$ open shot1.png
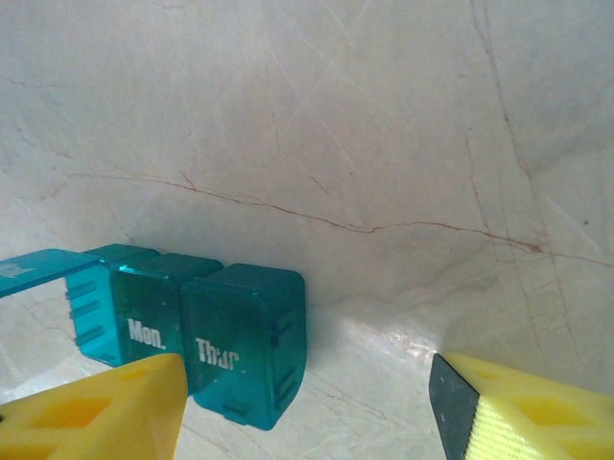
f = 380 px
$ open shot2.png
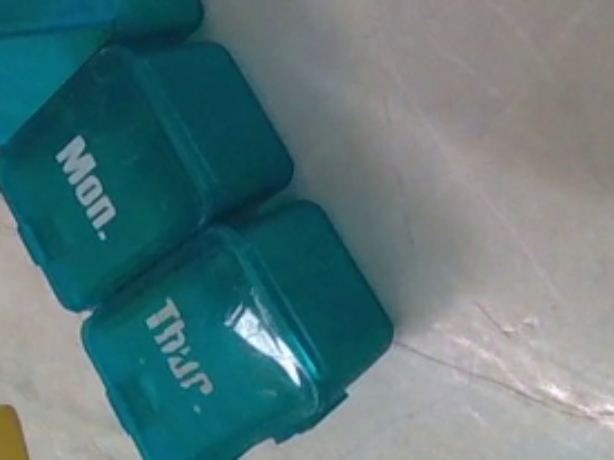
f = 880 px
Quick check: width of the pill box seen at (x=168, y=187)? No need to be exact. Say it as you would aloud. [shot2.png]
three centimetres
